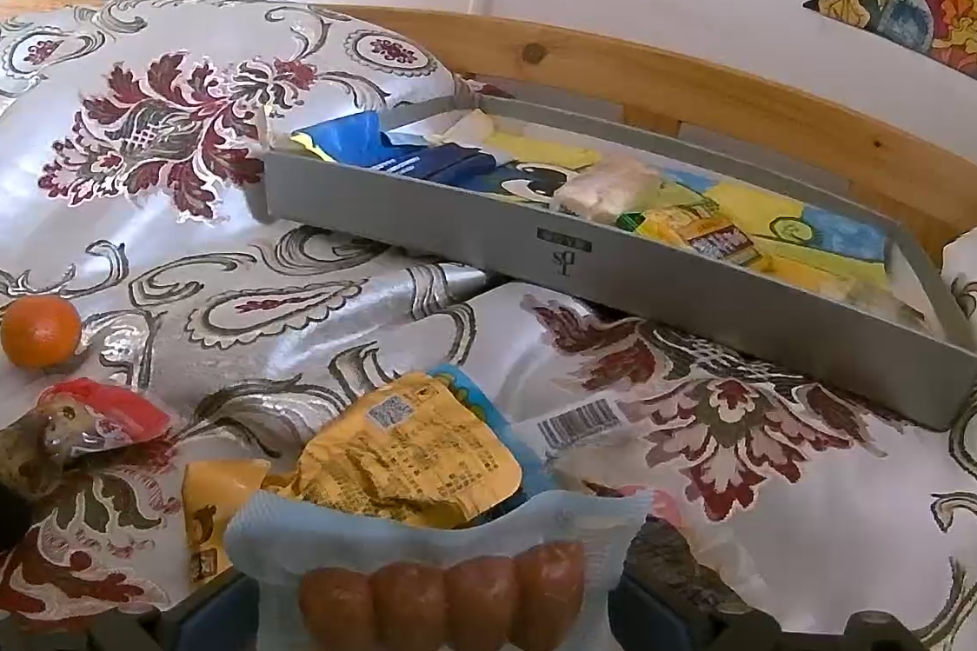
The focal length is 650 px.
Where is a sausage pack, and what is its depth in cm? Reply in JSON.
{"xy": [367, 603], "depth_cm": 11.6}
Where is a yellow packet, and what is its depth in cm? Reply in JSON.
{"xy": [406, 454], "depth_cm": 20.0}
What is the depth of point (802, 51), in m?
0.419
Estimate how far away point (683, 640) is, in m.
0.094
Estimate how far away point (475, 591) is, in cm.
11.6
